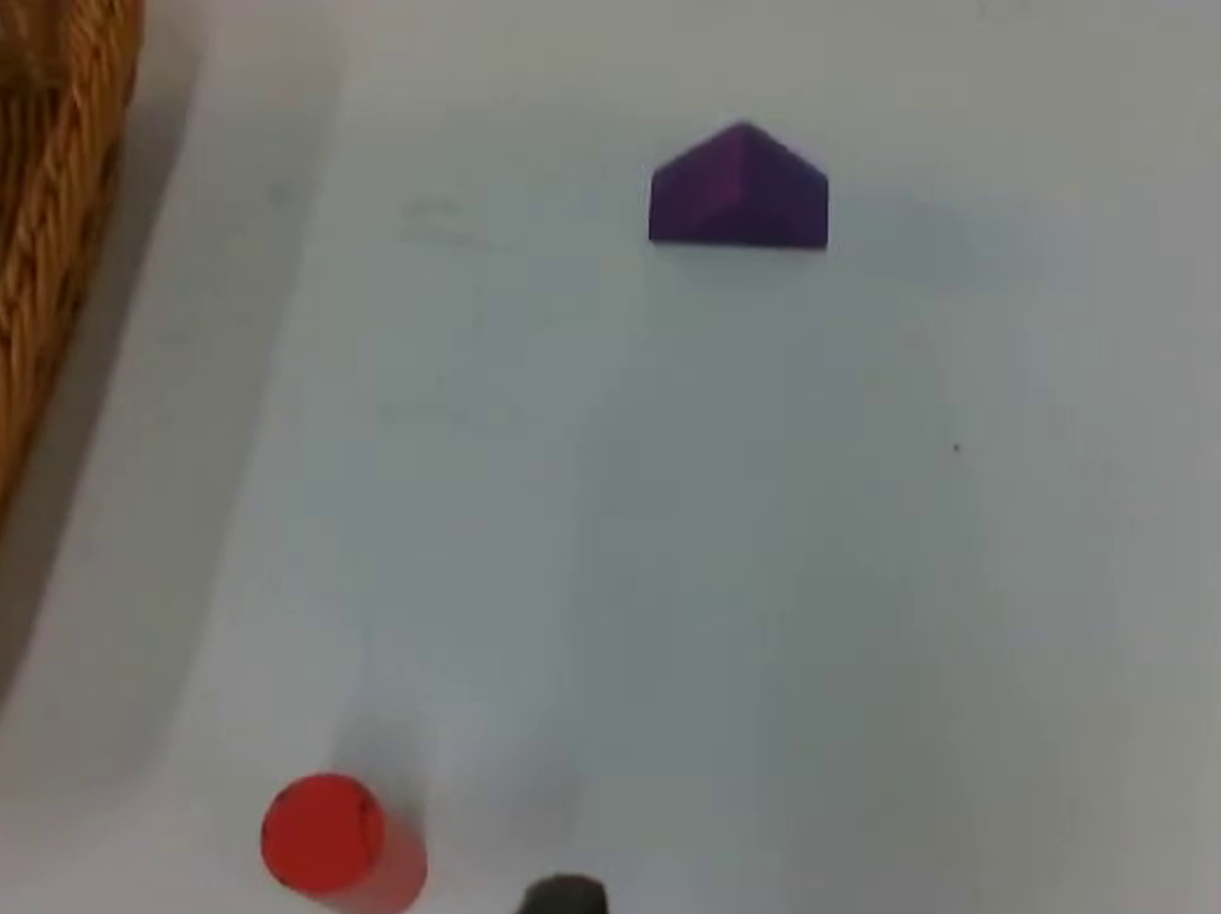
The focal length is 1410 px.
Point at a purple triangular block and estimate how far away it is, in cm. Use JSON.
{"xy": [738, 191], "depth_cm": 44.1}
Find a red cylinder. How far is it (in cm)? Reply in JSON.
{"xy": [345, 854], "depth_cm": 33.1}
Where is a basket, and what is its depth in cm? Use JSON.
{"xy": [31, 70], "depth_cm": 46.3}
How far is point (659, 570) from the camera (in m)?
0.426
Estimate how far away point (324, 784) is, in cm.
33.8
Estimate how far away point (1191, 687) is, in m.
0.414
